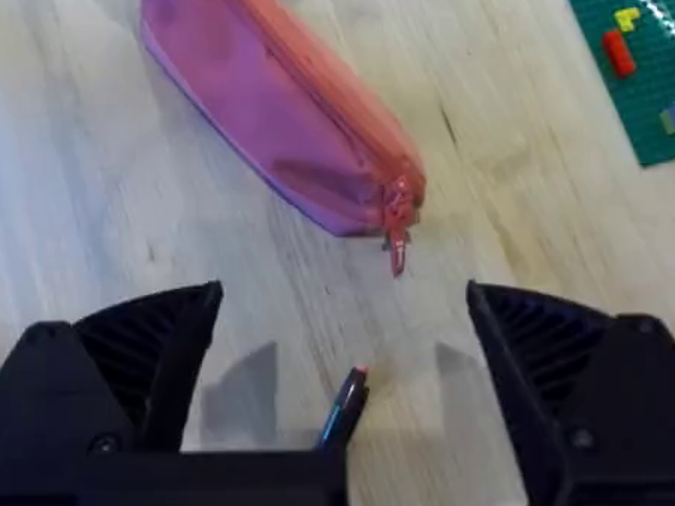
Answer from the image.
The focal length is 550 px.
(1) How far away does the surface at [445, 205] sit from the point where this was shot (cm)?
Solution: 35.6 cm
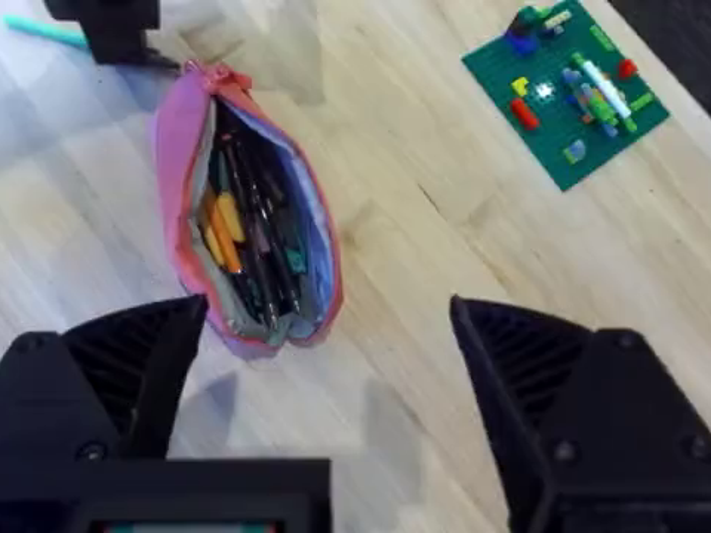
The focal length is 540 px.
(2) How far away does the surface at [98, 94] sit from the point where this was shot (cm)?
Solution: 43.4 cm
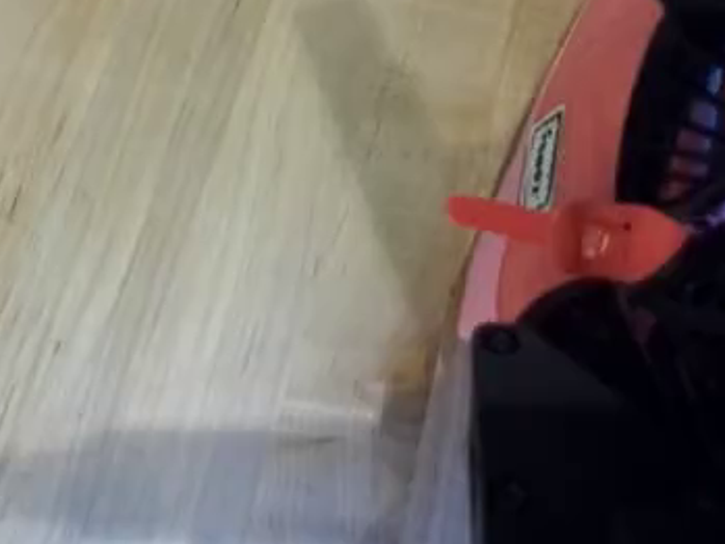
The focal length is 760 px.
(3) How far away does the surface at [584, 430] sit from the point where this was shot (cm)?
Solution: 13.6 cm
